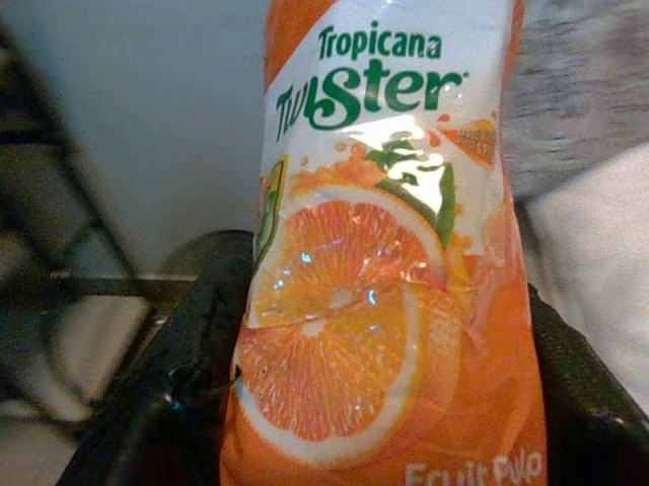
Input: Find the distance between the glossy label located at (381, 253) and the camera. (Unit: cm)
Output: Roughly 6.3 centimeters from the viewpoint.
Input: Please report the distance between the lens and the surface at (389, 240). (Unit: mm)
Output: About 63 millimeters from the camera.
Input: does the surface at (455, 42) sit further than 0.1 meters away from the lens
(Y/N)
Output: N.
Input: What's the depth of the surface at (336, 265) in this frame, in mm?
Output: I'd say 63 millimeters.
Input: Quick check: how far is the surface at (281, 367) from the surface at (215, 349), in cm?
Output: About 1.2 centimeters apart.
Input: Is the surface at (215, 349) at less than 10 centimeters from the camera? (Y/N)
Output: Y.
